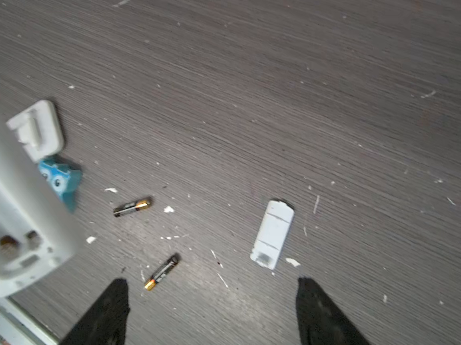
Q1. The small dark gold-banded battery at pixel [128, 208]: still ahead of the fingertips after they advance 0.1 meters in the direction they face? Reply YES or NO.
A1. YES

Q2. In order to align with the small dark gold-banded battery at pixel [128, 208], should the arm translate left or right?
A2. Left

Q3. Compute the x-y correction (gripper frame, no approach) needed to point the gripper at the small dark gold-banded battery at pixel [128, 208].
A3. 0.092 meters left, 0.112 meters down

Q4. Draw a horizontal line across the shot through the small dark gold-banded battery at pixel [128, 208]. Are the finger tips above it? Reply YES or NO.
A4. NO

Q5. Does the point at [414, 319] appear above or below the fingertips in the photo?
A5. Below

